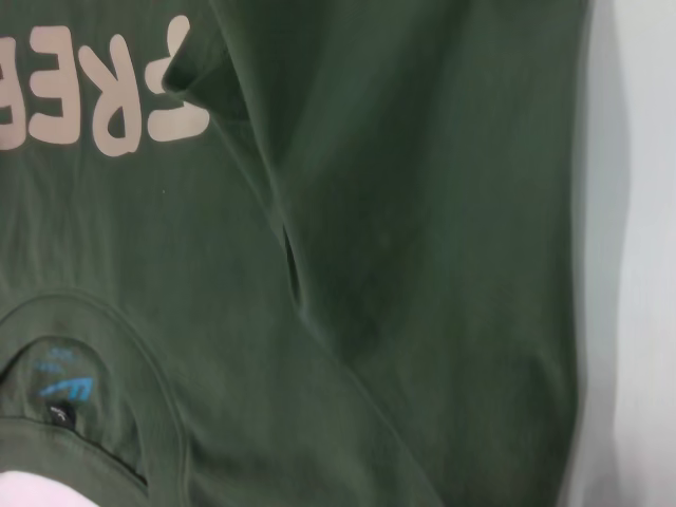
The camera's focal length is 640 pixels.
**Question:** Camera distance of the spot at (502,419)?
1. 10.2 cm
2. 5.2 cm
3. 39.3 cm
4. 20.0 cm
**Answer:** 4

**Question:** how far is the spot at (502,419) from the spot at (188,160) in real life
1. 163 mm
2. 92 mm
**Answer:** 1

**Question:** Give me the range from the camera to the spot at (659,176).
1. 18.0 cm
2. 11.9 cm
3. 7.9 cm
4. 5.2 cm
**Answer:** 1

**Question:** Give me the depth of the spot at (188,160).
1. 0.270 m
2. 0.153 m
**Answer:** 1

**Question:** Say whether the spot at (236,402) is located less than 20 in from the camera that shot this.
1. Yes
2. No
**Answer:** 1

